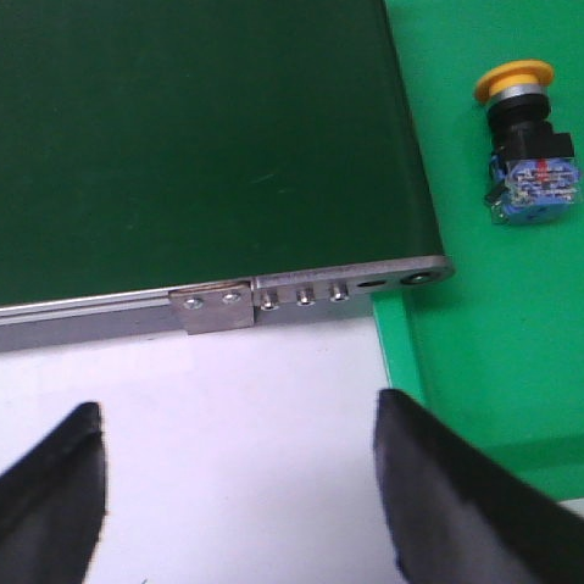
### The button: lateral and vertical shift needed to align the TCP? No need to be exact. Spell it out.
Fourteen centimetres to the right, three centimetres up.

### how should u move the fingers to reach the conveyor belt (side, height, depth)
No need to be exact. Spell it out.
Five centimetres to the left, three centimetres up, fifteen centimetres forward.

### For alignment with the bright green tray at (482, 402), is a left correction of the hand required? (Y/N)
N.

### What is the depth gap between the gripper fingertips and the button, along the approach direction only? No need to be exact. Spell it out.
Twenty centimetres.

